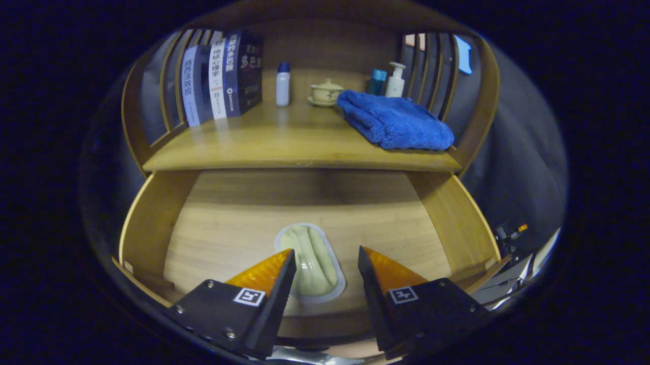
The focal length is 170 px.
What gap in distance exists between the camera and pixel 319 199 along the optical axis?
0.297m

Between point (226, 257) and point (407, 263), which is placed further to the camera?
point (407, 263)

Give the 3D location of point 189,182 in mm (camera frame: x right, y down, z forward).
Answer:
(-306, -16, 268)

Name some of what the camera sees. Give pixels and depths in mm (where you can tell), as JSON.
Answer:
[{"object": "pulled-out drawer", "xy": [153, 223]}, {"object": "lidded cup", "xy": [325, 93], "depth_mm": 307}, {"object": "small white bottle", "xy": [283, 85], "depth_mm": 292}, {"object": "countertop", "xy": [285, 142], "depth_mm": 205}, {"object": "folded blue towel", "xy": [395, 121], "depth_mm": 183}, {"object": "white pump bottle", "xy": [394, 80], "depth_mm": 307}]

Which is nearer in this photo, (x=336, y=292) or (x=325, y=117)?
(x=336, y=292)

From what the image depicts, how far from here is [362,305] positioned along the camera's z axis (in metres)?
0.171

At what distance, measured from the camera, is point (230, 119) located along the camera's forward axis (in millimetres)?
273

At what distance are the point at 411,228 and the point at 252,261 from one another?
27.1 centimetres

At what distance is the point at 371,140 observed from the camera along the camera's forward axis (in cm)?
21.3

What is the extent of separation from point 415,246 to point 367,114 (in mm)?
254

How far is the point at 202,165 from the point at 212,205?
131 millimetres

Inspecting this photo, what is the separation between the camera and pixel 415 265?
217 millimetres

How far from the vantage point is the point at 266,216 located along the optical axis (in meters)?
0.262

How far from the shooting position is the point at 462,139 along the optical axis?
20.3 cm

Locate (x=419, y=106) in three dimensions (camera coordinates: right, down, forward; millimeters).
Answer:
(174, -182, 247)

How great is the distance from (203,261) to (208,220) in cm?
8.8

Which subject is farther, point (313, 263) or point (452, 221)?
point (452, 221)

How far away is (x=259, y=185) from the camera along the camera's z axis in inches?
12.13
